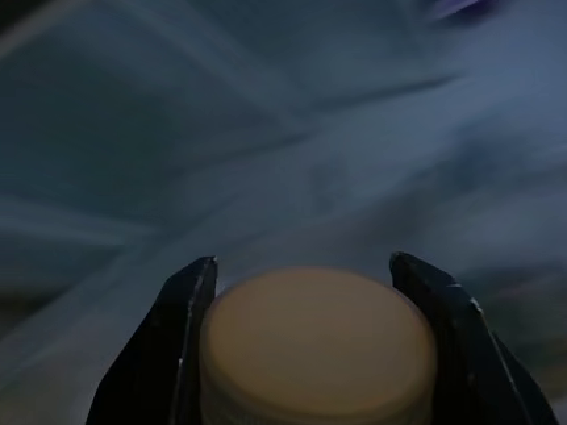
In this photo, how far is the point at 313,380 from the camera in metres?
0.07

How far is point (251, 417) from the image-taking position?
0.07m

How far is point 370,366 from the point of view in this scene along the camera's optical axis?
0.07 m

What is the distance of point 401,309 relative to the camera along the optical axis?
8.1 cm

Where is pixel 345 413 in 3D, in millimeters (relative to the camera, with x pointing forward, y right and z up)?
(65, 8, -25)

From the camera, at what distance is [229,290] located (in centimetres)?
8.7

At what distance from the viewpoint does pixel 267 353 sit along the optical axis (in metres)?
0.07

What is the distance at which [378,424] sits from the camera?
6.6 cm

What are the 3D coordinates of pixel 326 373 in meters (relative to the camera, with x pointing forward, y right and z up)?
(0.069, 0.006, -0.021)

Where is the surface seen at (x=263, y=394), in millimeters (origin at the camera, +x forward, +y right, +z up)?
(68, -3, -23)

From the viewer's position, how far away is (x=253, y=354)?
7.3cm

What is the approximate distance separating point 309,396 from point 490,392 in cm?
2.2

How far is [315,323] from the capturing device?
76 mm
